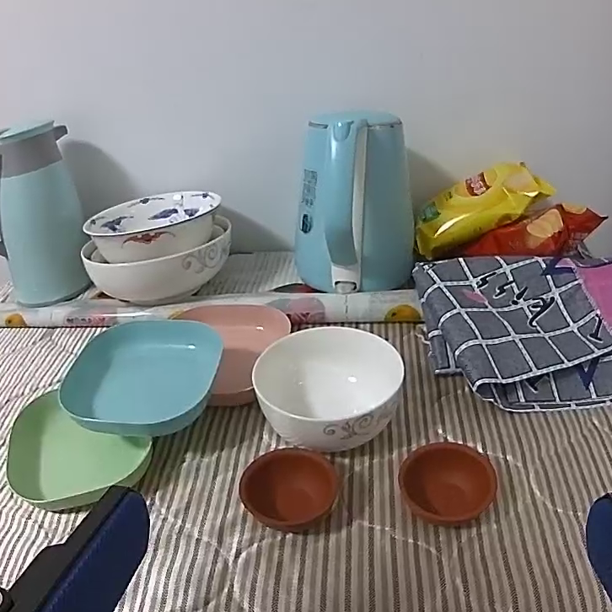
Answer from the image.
**I want the one farther from the camera, the small brown bowl at (448, 483) or the blue plate.**
the blue plate

**I need the actual distance from the white bowl at (326, 383) to the blue plate at (144, 376), not the on-screen one.**
about 7 inches

**how wide the small brown bowl at (448, 483) is?**
about 3 inches

